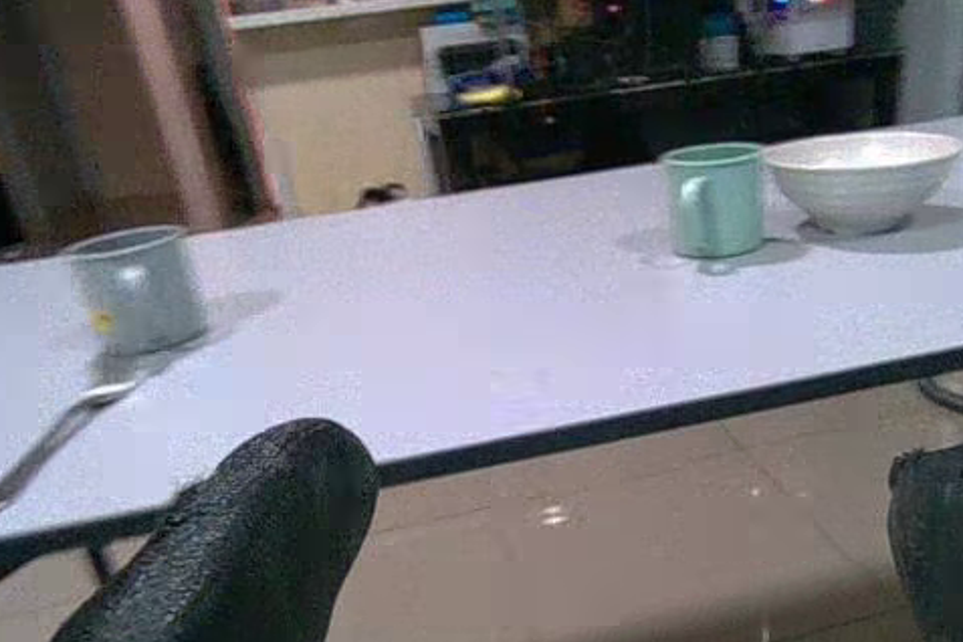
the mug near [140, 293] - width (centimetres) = 8
